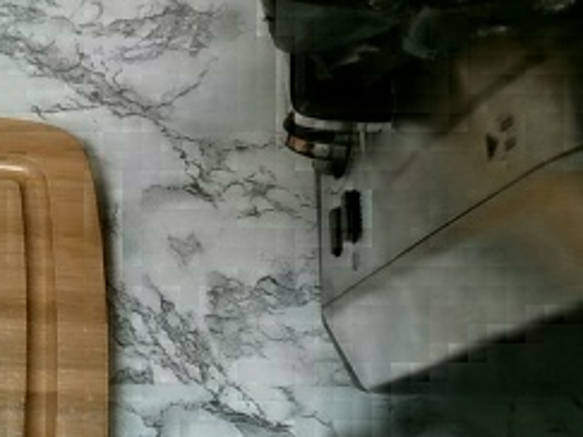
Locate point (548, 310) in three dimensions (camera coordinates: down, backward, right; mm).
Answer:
(18, -152, 50)

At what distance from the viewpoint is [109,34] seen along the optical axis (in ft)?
0.975

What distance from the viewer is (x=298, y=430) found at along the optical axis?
26.5 cm

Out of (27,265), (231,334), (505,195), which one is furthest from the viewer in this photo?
(231,334)

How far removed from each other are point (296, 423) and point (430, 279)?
108 millimetres

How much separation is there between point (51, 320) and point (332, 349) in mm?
102

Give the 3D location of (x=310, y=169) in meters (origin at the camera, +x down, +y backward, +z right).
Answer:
(-0.020, -0.299, 0.008)

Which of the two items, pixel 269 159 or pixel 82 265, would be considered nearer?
pixel 82 265

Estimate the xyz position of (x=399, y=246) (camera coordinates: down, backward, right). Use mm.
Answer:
(7, -192, 27)

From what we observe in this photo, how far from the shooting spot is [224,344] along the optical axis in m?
0.268

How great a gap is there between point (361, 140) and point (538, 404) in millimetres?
134

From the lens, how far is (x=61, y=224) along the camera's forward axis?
0.819ft

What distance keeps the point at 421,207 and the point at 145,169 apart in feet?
0.444

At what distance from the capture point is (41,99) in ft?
0.924

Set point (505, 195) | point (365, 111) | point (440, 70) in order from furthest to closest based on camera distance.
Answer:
point (365, 111) > point (440, 70) > point (505, 195)

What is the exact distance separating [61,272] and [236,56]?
0.120 m

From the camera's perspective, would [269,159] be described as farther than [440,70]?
Yes

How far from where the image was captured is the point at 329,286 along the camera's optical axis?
245mm

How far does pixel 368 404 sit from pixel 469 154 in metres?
0.141

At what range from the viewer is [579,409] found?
0.292m

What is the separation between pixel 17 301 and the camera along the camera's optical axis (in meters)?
0.238

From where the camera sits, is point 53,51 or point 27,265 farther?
point 53,51

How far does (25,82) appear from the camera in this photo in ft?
0.925
